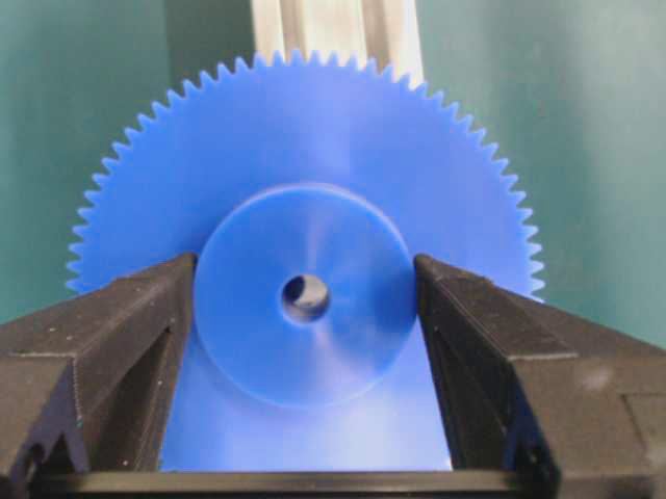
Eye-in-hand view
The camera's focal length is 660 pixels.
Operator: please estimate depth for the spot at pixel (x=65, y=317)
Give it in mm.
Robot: 114 mm
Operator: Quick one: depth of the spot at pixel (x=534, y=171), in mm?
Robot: 231 mm
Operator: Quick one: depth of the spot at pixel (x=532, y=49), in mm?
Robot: 235 mm
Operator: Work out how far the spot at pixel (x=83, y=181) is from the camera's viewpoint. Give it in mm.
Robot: 260 mm
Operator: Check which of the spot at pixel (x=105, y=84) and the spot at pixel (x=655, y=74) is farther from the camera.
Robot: the spot at pixel (x=105, y=84)
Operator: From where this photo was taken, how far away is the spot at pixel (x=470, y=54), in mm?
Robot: 238 mm
